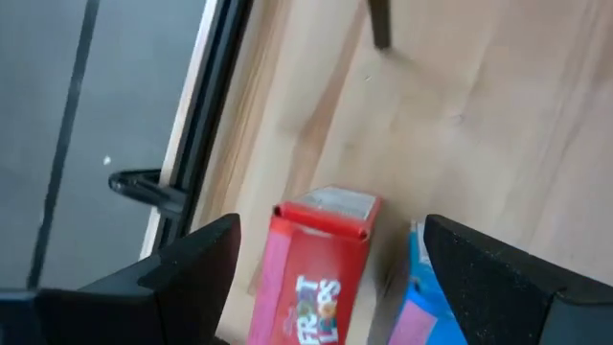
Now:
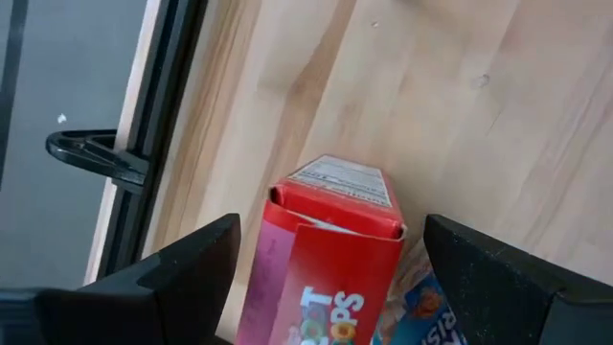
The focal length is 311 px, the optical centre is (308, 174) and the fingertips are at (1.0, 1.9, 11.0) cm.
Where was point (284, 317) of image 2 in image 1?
[285, 300]
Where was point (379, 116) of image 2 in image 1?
[375, 151]
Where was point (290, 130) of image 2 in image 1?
[301, 166]
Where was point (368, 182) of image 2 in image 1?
[356, 204]
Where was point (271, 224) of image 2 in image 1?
[274, 232]
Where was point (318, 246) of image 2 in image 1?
[306, 246]
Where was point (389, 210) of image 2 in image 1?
[361, 221]
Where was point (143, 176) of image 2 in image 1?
[181, 206]
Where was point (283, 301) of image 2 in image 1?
[283, 287]
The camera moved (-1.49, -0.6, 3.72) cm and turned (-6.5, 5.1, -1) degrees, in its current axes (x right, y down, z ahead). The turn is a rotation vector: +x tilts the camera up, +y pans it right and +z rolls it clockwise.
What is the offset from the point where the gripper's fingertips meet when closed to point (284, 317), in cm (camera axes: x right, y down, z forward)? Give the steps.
Same point in image 1: (285, 300)
Lens distortion: small
Corrected for the turn = (285, 300) rotated by (6.5, -5.1, 1) degrees = (256, 261)
Parallax in y = 261 - 317 = -56 px
Pixels from centre = 261 - 174 = 87 px
Depth = (focal length · move down - pixels from centre · move ahead) / parallax = (311 · (-0.6) - 87 · 3.72) / (-56) = (-186.6 - 323.64) / (-56) = -510.24 / (-56) = 9.1 cm
Right of the camera = (x - centre x) · depth / focal length = (284 - 308) · 9.1 / 311 = -0.7 cm
Down from the camera = (y - centre y) · depth / focal length = (317 - 174) · 9.1 / 311 = 4.2 cm
From the fingertips = (right, down, depth) - fingertips = (-0.7, 4.2, 9.1) - (1.0, 1.9, 11.0) = (-1.7, 2.3, -1.9) cm
Between the fingers? maybe
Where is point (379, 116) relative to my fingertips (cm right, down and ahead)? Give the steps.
Same point in image 1: (375, 151)
Lens distortion: small
Corrected for the turn = (375, 151) rotated by (6.5, -5.1, 1) degrees = (348, 117)
Parallax in x = 348 - 379 = -31 px
Pixels from centre = 348 - 308 = 40 px
Depth = (focal length · move right - pixels from centre · move ahead) / parallax = (311 · (-1.49) - 40 · 3.72) / (-31) = (-463.39 - 148.8) / (-31) = -612.19 / (-31) = 19.7 cm
Right of the camera = (x - centre x) · depth / focal length = (379 - 308) · 19.7 / 311 = 4.5 cm
Down from the camera = (y - centre y) · depth / focal length = (116 - 174) · 19.7 / 311 = -3.7 cm
From the fingertips = (right, down, depth) - fingertips = (4.5, -3.7, 19.7) - (1.0, 1.9, 11.0) = (3.5, -5.6, 8.7) cm
Between the fingers? no
